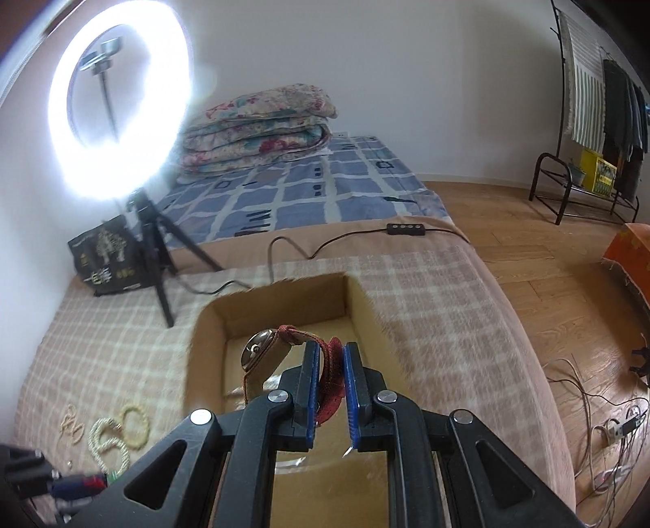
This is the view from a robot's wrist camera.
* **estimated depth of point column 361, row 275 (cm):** 34.5
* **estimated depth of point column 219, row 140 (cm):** 82.4
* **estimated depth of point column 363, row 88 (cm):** 105.5
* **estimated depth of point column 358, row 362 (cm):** 9.8
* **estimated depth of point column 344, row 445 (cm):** 18.2
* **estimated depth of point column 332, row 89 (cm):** 106.5
